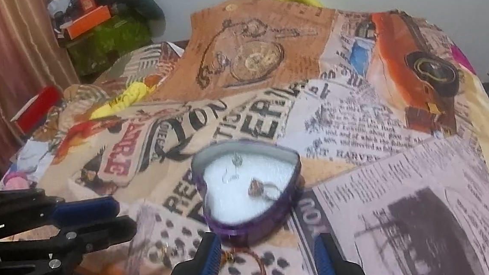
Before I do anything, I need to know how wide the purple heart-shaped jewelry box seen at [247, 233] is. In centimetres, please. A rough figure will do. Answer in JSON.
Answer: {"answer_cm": 8}
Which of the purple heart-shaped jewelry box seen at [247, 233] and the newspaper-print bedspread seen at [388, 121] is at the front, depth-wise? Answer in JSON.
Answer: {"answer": "purple heart-shaped jewelry box"}
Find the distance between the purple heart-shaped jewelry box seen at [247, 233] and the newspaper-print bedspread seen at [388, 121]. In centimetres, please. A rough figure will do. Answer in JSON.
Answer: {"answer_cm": 22}
